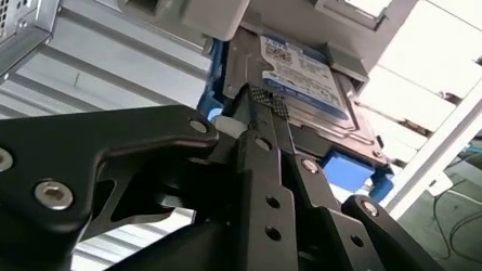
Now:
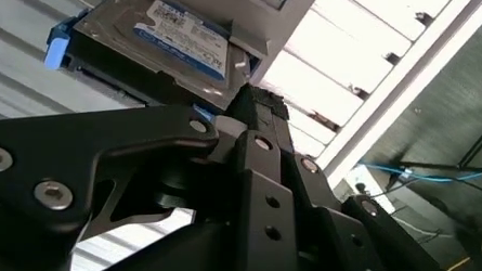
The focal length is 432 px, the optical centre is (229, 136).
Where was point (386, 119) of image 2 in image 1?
[478, 121]
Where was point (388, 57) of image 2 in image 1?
[480, 61]
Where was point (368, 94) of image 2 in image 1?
[460, 99]
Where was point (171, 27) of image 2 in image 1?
[285, 67]
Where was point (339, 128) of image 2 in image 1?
[430, 133]
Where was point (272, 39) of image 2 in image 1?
[366, 57]
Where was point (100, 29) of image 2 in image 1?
hidden
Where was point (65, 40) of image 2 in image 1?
[221, 108]
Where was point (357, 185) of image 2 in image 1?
hidden
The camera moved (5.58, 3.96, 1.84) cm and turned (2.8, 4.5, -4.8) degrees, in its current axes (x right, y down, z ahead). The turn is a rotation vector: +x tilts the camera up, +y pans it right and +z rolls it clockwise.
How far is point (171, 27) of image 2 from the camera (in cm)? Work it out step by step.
In image 1: (285, 67)
Lens distortion: small
Corrected for the turn = (285, 67) rotated by (-2.8, -4.5, 4.8) degrees = (255, 92)
Shift in x = 255 - 171 = 84 px
Pixels from centre = 255 - 229 = 26 px
Depth = (focal length × move right - pixels from centre × move ahead) / shift = (432 × 5.58 - 26 × 1.84) / 84 = (2410.56 - 47.84) / 84 = 2362.72 / 84 = 28.1 cm
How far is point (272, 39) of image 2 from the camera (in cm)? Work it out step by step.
In image 1: (366, 57)
Lens distortion: small
Corrected for the turn = (366, 57) rotated by (-2.8, -4.5, 4.8) degrees = (334, 90)
Shift in x = 334 - 272 = 62 px
Pixels from centre = 334 - 229 = 105 px
Depth = (focal length × move right - pixels from centre × move ahead) / shift = (432 × 5.58 - 105 × 1.84) / 62 = (2410.56 - 193.2) / 62 = 2217.36 / 62 = 35.8 cm
